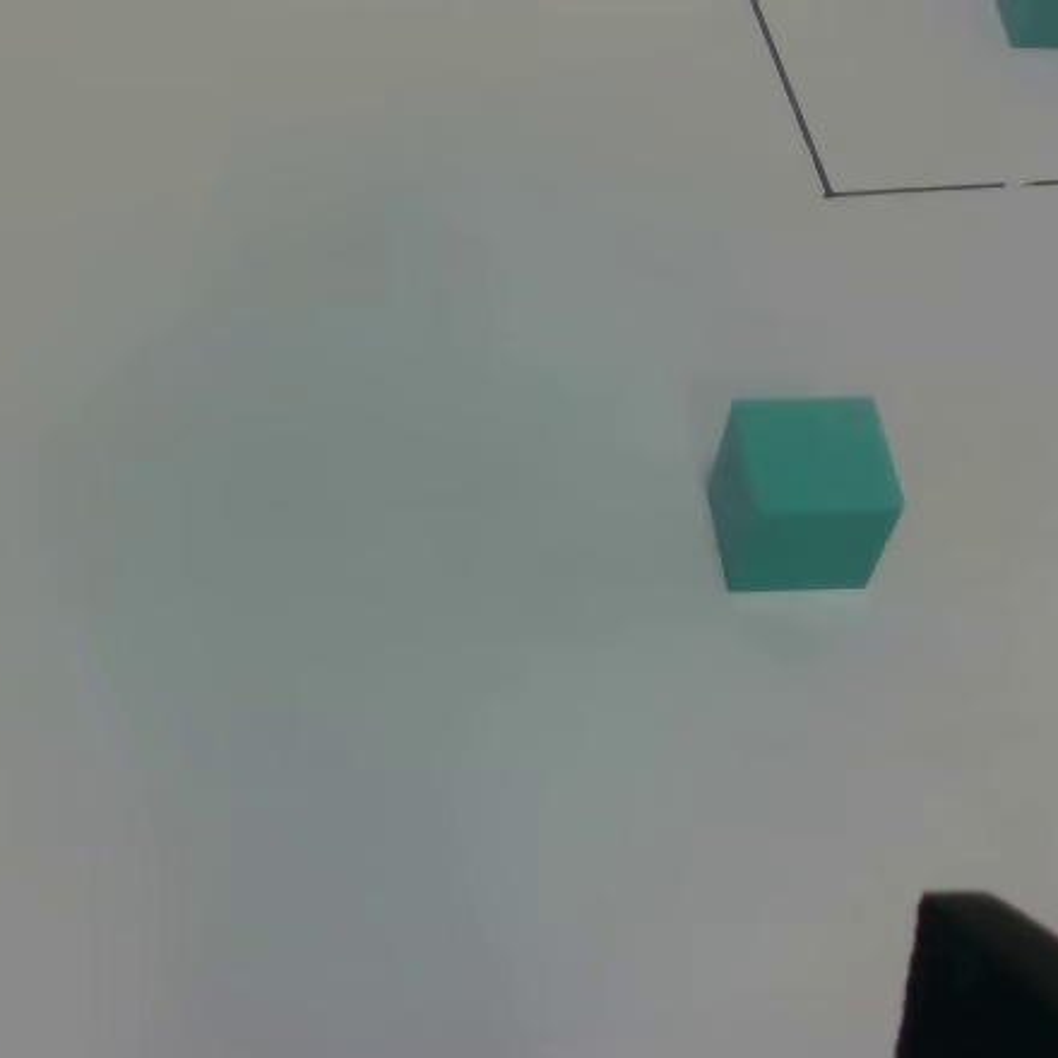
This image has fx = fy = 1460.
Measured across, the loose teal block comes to 0.05 metres.
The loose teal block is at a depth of 0.35 metres.
